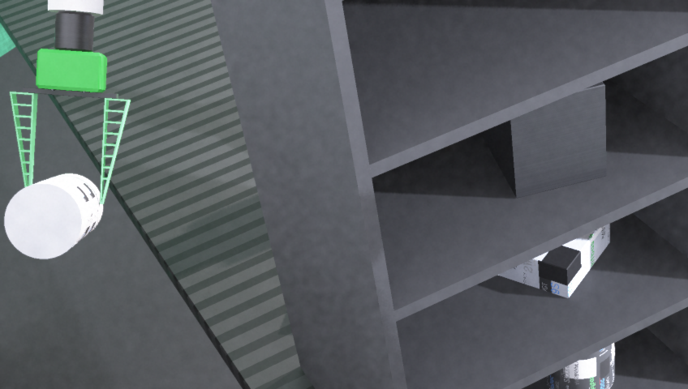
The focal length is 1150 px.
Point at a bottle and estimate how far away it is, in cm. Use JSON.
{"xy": [53, 215], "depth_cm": 114.9}
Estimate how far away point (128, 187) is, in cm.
166.3
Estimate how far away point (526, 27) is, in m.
0.961
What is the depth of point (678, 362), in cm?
122.7
